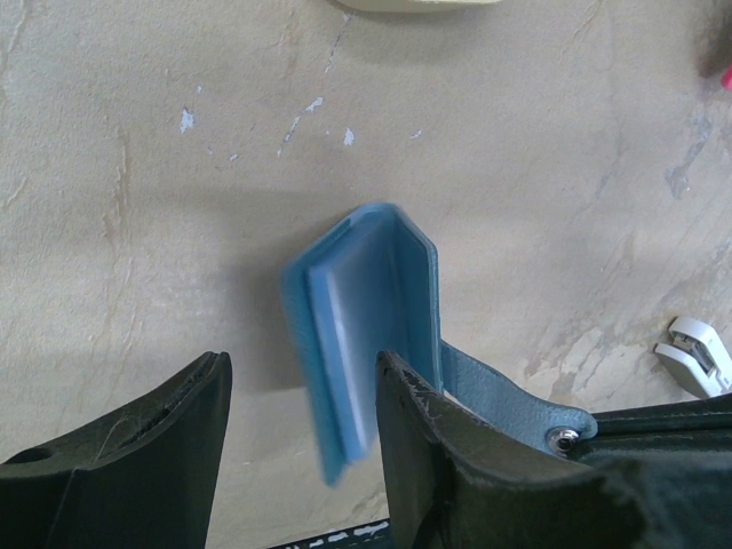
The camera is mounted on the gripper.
the spot at pixel (93, 363) camera range ... 19 cm.
depth reading for the spot at pixel (305, 132) ... 21 cm.
the spot at pixel (491, 130) distance to camera ... 26 cm.
more remote of the spot at pixel (80, 302) and the spot at pixel (581, 145) ... The spot at pixel (581, 145).
spatial distance the spot at pixel (80, 302) to the spot at pixel (595, 340) ... 35 cm.
distance between the spot at pixel (305, 132) and the spot at pixel (607, 114) ... 20 cm.
3D dist the spot at pixel (581, 145) to the spot at pixel (93, 363) ... 29 cm.
the spot at pixel (607, 114) z distance from camera ... 30 cm.
